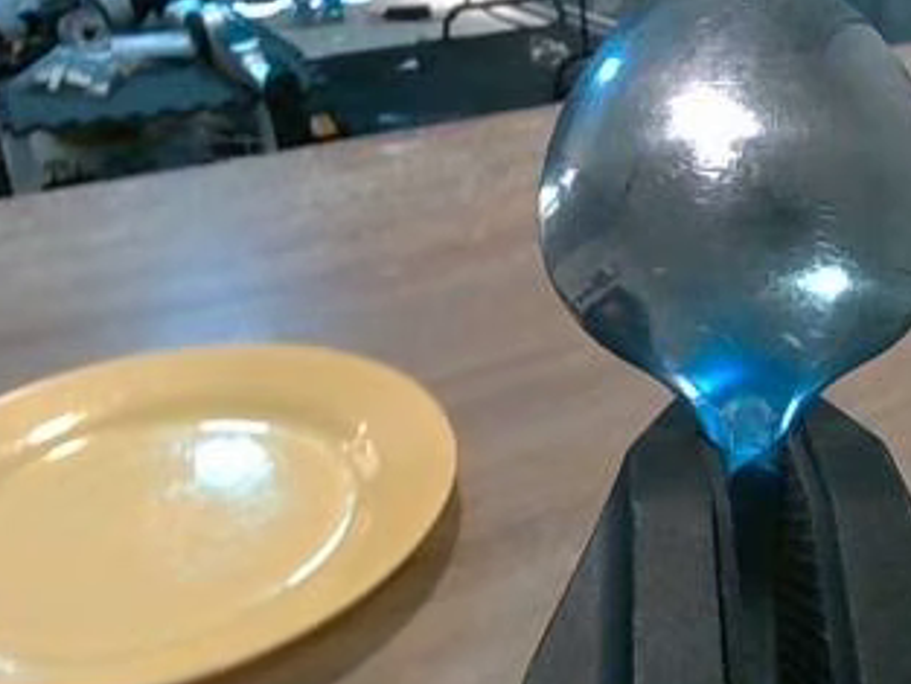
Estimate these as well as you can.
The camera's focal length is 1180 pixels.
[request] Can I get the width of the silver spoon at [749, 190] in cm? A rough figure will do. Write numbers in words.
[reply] Four centimetres.
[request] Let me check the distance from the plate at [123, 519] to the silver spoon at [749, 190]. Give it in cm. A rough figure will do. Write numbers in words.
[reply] Thirty-six centimetres.
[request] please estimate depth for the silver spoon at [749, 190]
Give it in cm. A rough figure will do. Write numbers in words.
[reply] Eleven centimetres.
